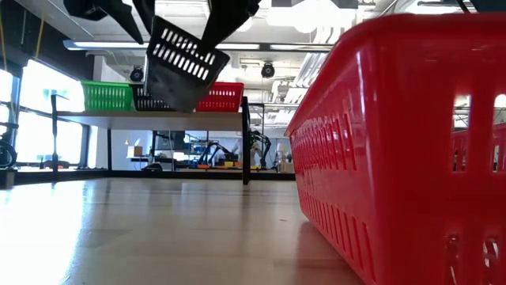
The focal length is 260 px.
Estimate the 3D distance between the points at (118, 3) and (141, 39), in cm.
5.8
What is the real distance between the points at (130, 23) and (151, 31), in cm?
3.8
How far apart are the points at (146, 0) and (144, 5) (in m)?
0.023
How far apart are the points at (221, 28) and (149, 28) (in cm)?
13.2
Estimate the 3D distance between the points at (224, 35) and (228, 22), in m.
0.017
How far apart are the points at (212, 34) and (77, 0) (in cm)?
22.4
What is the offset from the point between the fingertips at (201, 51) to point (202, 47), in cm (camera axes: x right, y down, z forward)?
0.2, -0.3, -0.6
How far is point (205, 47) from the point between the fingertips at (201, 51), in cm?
0.9
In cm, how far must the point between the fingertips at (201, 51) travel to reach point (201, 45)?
1.0
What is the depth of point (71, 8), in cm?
39.2
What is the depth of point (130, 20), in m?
0.412
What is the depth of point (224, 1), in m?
0.317
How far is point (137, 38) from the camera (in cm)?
41.0
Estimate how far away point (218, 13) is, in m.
0.339
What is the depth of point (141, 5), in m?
0.382
